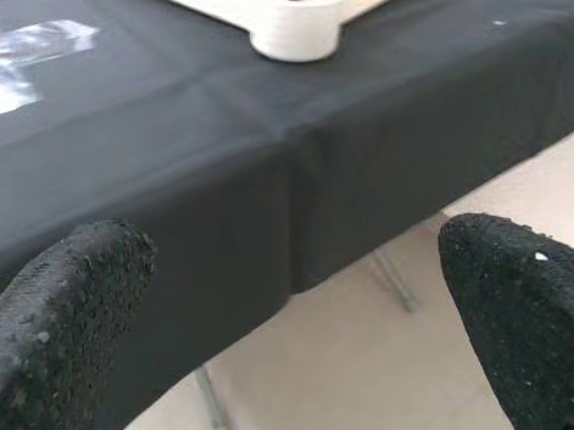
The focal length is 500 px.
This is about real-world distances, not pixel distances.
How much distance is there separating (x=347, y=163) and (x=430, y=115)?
68mm

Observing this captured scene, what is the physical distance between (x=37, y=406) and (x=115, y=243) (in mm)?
32

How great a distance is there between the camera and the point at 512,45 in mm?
343

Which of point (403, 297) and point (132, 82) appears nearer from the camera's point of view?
point (132, 82)

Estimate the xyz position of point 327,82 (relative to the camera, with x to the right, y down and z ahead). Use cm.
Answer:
(2.4, -7.9, 29.4)

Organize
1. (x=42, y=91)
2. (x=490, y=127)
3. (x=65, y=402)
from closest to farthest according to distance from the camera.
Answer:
(x=65, y=402), (x=42, y=91), (x=490, y=127)

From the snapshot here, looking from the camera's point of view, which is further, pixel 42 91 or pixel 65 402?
pixel 42 91

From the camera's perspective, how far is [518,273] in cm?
7.9

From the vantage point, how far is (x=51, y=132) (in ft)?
0.812

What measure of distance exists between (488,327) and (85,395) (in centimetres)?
6.7

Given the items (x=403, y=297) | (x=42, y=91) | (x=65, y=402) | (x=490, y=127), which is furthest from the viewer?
(x=403, y=297)

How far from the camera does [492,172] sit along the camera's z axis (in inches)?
15.69

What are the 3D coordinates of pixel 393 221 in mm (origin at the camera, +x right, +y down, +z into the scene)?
(74, 4, 351)

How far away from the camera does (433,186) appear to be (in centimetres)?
35.8

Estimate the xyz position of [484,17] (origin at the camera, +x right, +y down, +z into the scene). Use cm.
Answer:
(14.5, -14.5, 36.5)

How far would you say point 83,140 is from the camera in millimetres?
244

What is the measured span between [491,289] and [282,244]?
20.9cm

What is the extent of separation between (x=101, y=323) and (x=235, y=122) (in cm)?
19.6

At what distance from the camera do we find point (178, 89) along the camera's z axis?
0.281 metres

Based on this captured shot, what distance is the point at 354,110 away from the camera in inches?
11.11

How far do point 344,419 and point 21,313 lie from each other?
35.22 inches

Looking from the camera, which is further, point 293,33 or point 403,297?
point 403,297

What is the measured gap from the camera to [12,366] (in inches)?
2.27
